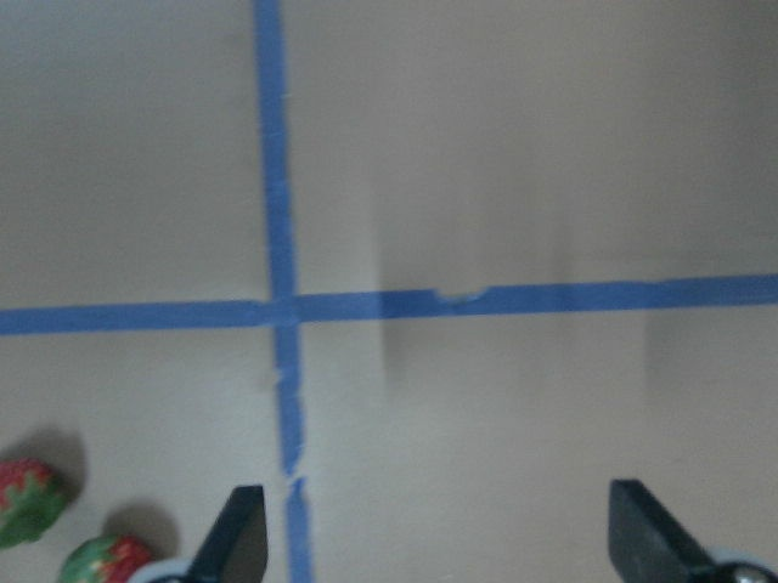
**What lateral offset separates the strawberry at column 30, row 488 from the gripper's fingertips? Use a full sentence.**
Measured left/right from the fingertips, the strawberry at column 30, row 488 sits 14.4 cm left.

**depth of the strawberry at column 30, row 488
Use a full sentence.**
Judging by eye, the strawberry at column 30, row 488 is 20.5 cm from the camera.

